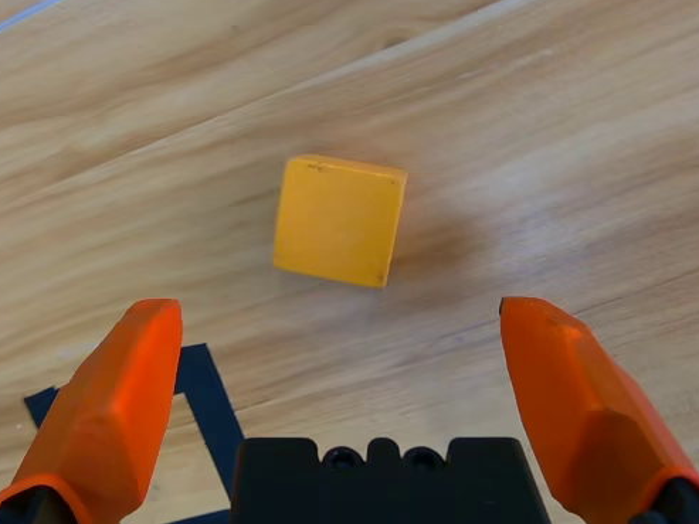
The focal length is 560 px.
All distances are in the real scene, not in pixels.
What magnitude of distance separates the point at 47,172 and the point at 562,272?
22.0cm

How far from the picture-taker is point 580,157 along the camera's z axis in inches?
8.39

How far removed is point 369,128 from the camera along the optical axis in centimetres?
21.9

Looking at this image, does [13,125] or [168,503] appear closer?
[13,125]

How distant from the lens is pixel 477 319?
0.23 meters

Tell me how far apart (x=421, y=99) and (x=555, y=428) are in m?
0.14

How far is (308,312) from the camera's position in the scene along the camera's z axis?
236 mm

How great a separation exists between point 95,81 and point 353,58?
0.11m

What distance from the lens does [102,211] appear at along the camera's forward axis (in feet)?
0.78

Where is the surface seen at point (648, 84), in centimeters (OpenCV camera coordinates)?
(10.7, -6.3, 20.6)

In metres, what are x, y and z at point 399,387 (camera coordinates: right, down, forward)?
(0.021, 0.054, 0.238)

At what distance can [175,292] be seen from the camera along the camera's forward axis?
241 millimetres

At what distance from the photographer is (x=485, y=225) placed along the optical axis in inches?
8.72

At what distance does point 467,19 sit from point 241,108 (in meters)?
0.09

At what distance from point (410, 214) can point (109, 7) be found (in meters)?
0.15

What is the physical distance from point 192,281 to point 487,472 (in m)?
0.18

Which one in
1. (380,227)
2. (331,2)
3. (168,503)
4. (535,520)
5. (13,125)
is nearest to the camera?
(535,520)

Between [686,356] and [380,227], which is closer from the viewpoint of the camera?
[380,227]

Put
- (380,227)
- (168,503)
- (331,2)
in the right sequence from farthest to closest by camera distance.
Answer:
(168,503), (331,2), (380,227)

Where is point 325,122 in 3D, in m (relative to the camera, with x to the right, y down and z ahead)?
(-0.010, -0.054, 0.220)

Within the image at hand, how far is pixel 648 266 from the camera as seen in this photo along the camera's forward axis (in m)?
0.22

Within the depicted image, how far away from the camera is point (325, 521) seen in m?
0.07

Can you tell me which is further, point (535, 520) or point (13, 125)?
point (13, 125)
